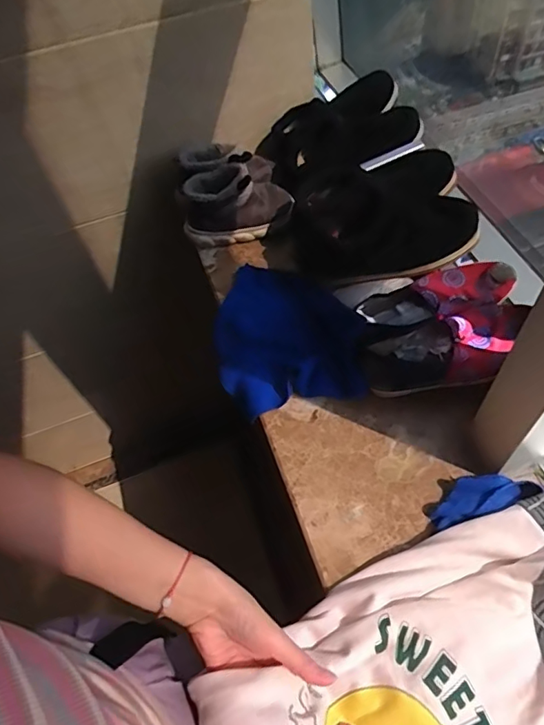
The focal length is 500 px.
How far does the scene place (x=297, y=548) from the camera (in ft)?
4.631

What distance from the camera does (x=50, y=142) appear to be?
0.792 metres

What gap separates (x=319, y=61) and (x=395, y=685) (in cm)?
104.9

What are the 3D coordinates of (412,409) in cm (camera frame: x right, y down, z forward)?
(17.9, 5.9, 63.6)

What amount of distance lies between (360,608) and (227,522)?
97.6 centimetres

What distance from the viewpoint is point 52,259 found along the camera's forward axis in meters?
0.996

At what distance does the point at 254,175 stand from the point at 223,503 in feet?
3.069

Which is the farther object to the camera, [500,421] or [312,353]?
[312,353]

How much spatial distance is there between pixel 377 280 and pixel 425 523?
0.335 meters

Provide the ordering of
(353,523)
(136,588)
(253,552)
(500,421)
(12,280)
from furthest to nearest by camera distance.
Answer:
1. (253,552)
2. (12,280)
3. (353,523)
4. (500,421)
5. (136,588)

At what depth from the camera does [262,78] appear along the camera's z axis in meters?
0.819

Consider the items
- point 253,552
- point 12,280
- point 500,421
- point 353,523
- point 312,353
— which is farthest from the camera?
point 253,552

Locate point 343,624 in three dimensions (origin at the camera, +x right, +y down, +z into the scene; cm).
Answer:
(7.3, 26.6, 51.9)

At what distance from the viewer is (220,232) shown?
2.728ft

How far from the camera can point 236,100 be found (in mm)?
848

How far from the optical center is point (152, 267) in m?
1.039

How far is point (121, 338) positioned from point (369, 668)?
893mm

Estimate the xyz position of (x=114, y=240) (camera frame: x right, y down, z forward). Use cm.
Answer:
(-30.8, -23.9, 98.8)

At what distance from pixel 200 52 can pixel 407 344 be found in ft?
1.982

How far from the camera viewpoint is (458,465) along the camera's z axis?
0.613 meters

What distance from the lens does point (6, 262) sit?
3.279 feet

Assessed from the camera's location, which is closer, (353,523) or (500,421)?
(500,421)

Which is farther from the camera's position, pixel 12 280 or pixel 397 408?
pixel 12 280
